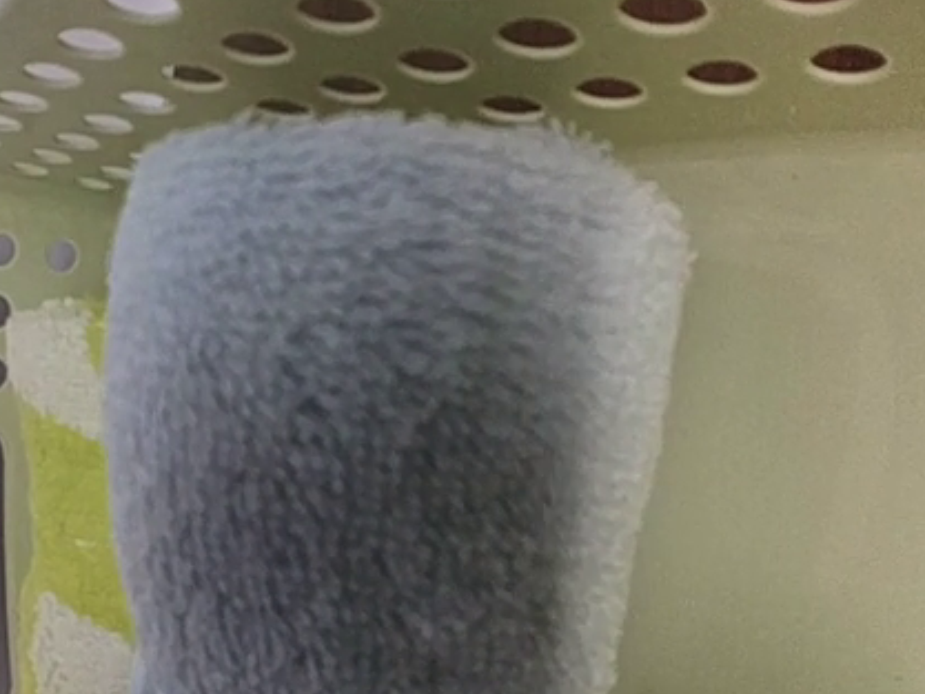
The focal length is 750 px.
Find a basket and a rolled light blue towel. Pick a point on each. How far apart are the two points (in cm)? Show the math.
Basket: at (846, 424), depth ~ 7.9 cm
Rolled light blue towel: at (391, 491), depth ~ 7.0 cm
Difference in the image plane ~ 5.6 cm
Depth difference = 7.9 - 7.0 = 0.9 cm
Total distance = sqrt(difference in the image plane**2 + depth difference**2) = sqrt(5.6**2 + 0.9**2) = 5.7 cm
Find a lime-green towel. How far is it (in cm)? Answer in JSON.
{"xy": [65, 513], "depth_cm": 11.8}
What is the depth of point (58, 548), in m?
0.120
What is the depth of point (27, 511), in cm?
16.1
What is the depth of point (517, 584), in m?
0.072
